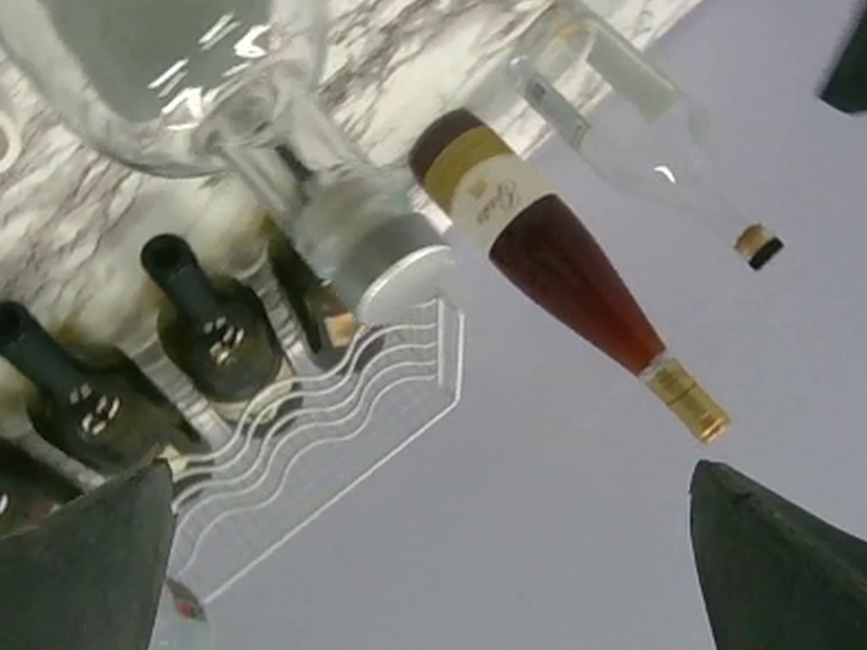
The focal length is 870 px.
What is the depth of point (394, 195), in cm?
23.3
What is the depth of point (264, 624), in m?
0.80
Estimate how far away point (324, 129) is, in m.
0.25
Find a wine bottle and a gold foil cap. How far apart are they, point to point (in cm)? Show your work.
Wine bottle: pixel (496, 197), depth ≈ 66.6 cm
Gold foil cap: pixel (673, 385), depth ≈ 64.6 cm
Difference across the image ≈ 19.4 cm
Depth difference = 66.6 - 64.6 = 2.0 cm
Distance = sqrt(difference across the image^2 + depth difference^2) = sqrt(19.4^2 + 2.0^2) = 19.5 cm
